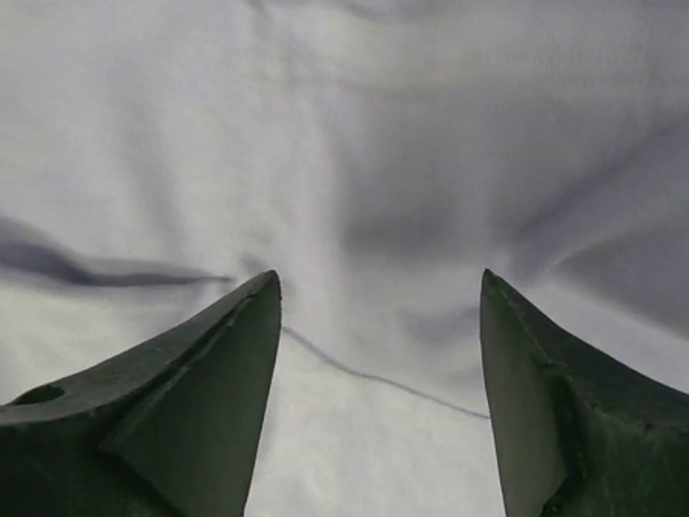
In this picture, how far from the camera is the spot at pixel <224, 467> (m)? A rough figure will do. 0.11 m
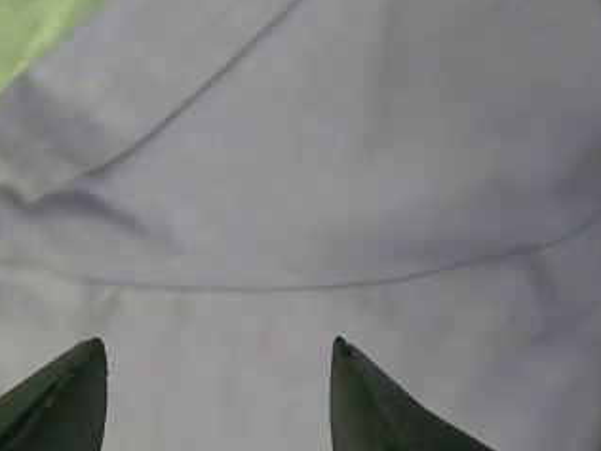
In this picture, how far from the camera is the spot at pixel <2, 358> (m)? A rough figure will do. 0.27 m
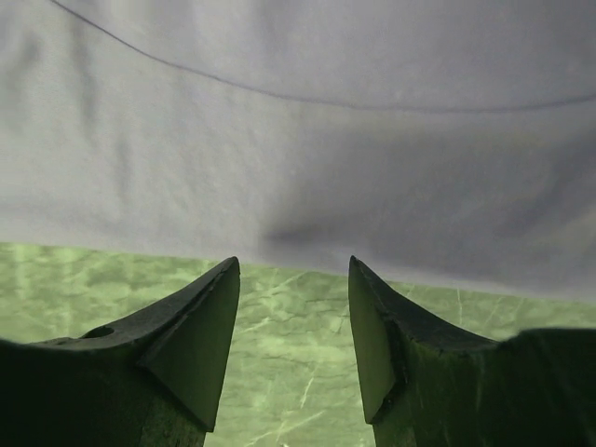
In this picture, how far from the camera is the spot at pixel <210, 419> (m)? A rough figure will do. 0.11 m
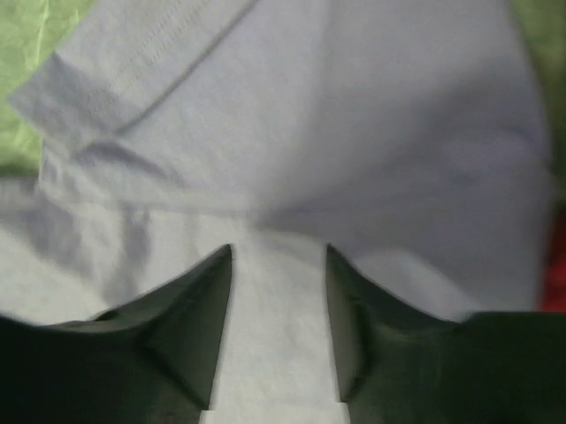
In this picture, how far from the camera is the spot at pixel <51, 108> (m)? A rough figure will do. 0.16 m
